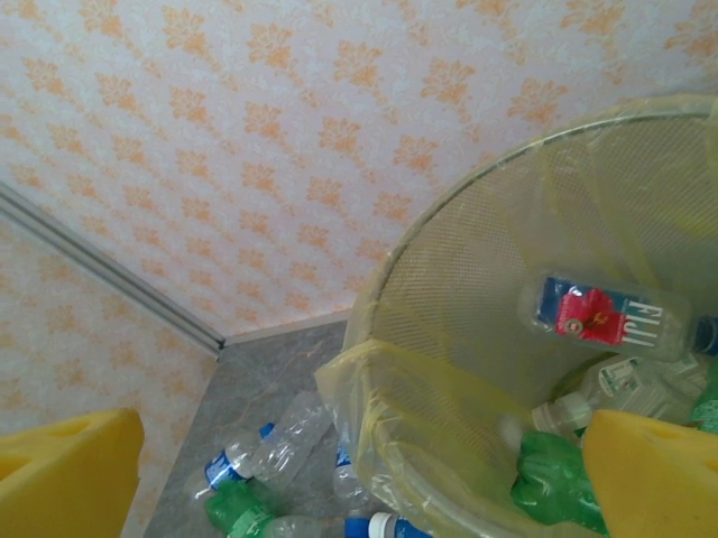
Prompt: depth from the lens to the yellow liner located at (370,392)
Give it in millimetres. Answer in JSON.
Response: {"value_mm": 250}

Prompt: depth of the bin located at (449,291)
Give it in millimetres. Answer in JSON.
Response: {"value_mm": 344}

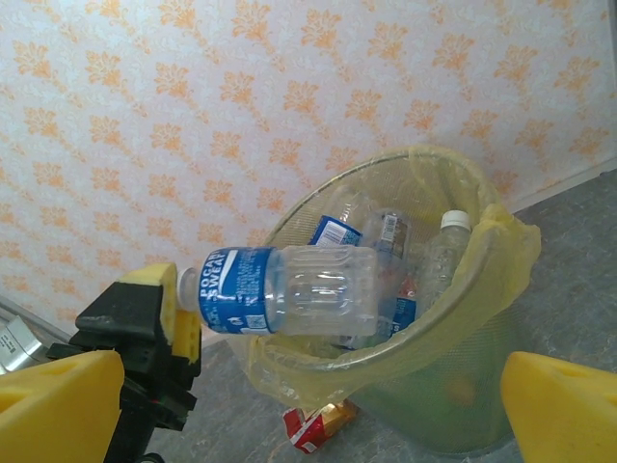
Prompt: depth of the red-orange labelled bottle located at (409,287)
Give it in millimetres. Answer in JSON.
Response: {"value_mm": 405}

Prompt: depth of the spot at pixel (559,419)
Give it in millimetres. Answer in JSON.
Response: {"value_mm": 74}

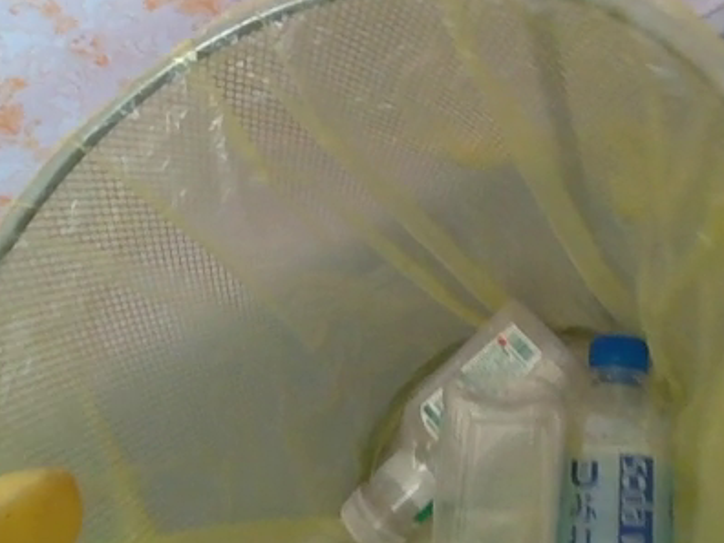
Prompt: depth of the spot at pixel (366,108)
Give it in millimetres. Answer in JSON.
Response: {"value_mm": 287}

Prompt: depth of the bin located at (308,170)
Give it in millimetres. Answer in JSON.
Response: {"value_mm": 304}

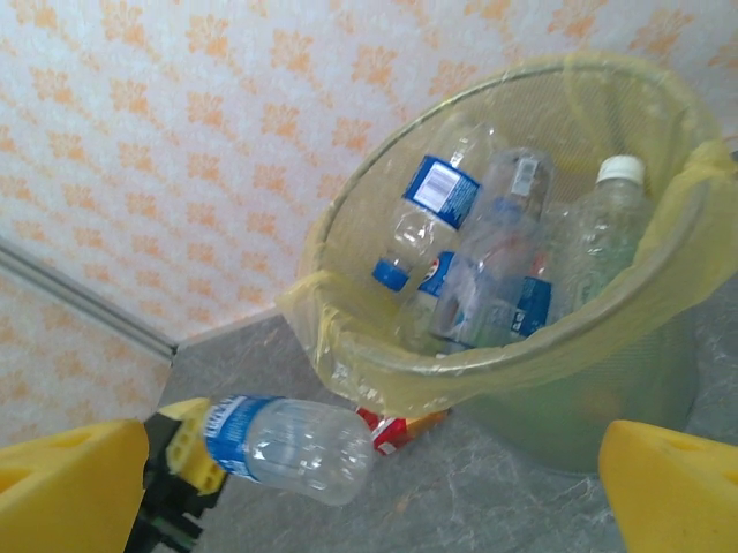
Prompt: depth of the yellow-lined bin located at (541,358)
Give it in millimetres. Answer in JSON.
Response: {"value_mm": 218}

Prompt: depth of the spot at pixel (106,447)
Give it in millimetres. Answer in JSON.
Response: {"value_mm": 79}

